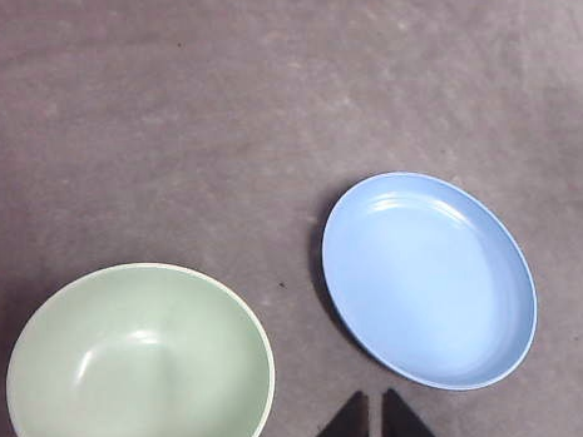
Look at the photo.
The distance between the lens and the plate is 492 mm.
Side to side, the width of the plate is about 200 mm.
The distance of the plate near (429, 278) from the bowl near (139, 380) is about 243 mm.
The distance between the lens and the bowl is 362 mm.
